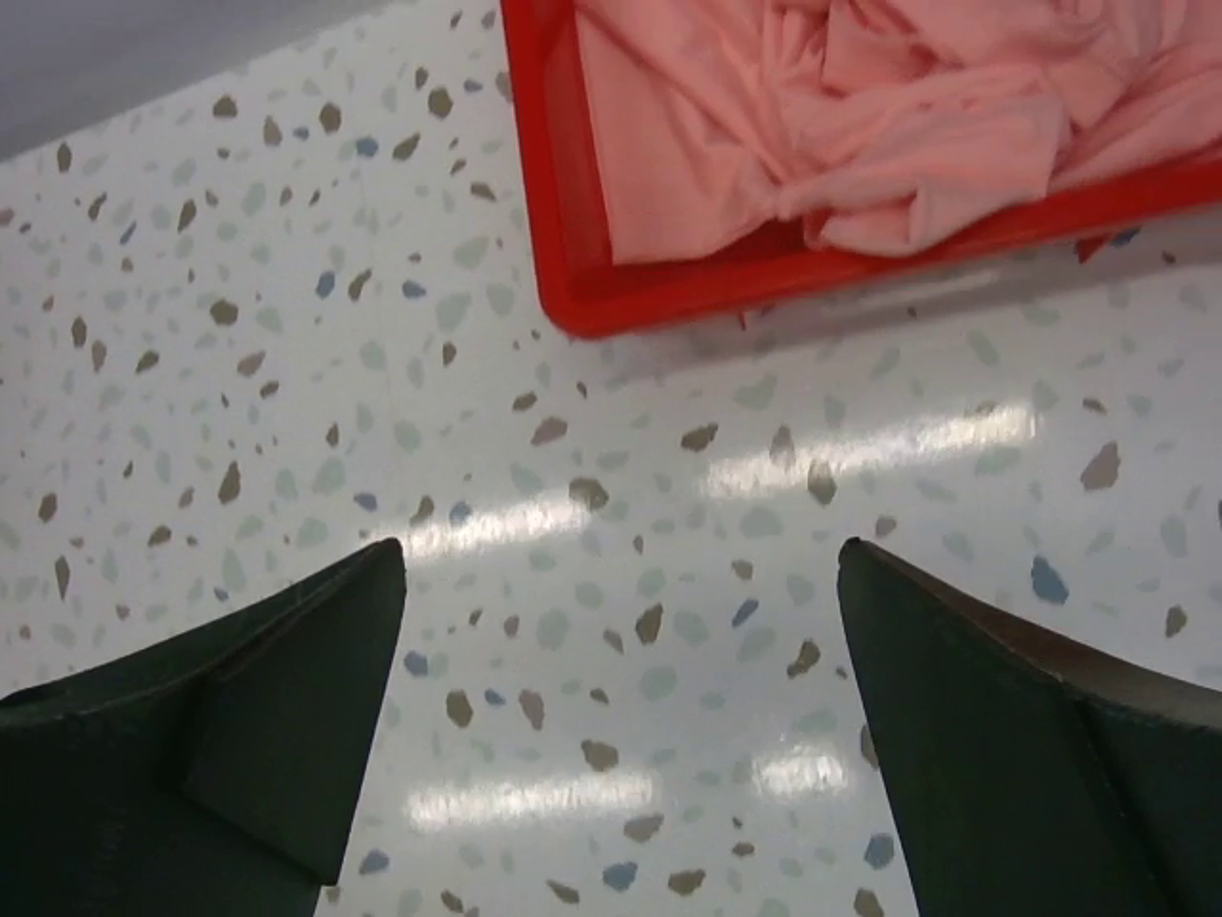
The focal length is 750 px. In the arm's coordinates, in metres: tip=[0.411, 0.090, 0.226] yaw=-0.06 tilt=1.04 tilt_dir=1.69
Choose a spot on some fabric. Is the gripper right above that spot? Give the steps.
Fabric: pixel (881, 123)
Going straight down, the gripper lands at: (752, 569)
Error right in the picture: about 0.062 m
Error up in the picture: about 0.178 m
Picture right, in the arm's axes = (cos(yaw), sin(yaw)) = (cos(-0.06), sin(-0.06)) = (0.998, -0.060)
Picture up, in the arm's axes = (-sin(yaw), cos(yaw)) = (0.060, 0.998)
Move = error right * picture right + error up * picture up = 0.062 * (0.998, -0.060) + 0.178 * (0.060, 0.998) = (0.073, 0.174) m
New position = tip + move = (0.411, 0.090) + (0.073, 0.174) = (0.484, 0.264) m
Distance to move = sqrt(0.073^2 + 0.174^2) = 0.189 m
Lined up (within 0.02 m)? 0.189 >= 0.02, so no
